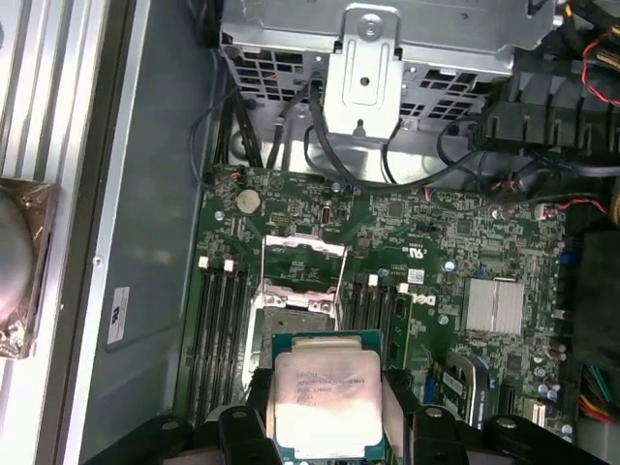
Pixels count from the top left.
the finned silver heatsink seen at column 494, row 302 aperture needed: 1.8 inches
range the finned silver heatsink seen at column 494, row 302 to the green circuit board seen at column 410, row 242: 3.2 inches
